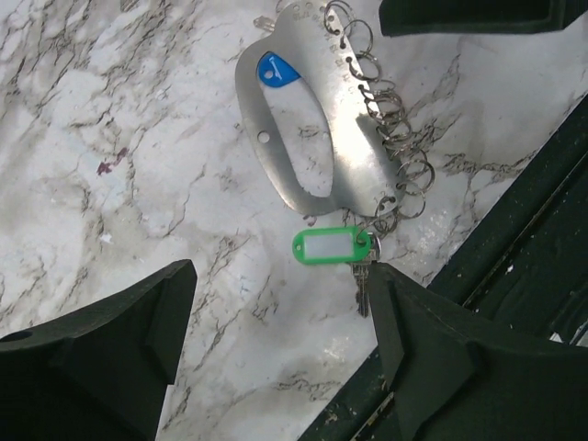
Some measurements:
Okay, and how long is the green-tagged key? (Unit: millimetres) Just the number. 50
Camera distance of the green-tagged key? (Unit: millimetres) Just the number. 230
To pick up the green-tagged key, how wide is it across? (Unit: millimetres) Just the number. 23
